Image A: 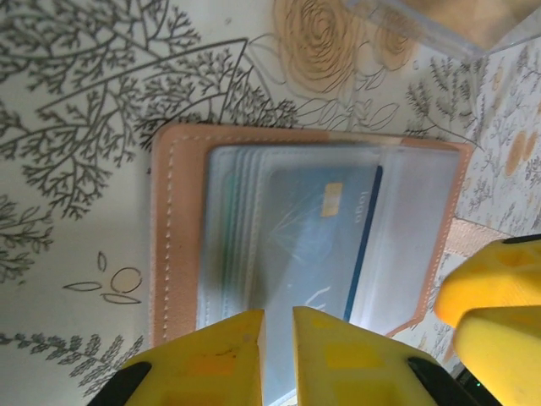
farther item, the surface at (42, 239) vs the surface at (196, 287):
surface at (196, 287)
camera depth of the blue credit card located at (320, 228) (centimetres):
10.9
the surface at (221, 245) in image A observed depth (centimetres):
8.9
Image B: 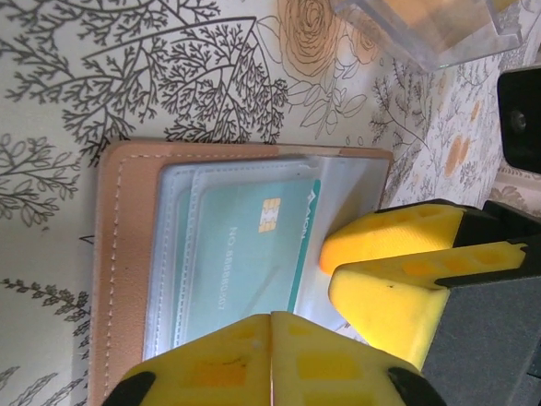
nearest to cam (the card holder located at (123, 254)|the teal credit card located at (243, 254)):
card holder
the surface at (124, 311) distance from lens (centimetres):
8.9
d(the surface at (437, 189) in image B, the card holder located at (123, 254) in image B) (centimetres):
30.1
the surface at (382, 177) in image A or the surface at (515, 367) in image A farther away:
surface at (382, 177) in image A
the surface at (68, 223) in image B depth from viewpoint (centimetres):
7.6
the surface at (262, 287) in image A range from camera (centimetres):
10.0
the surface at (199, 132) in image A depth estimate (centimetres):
8.0
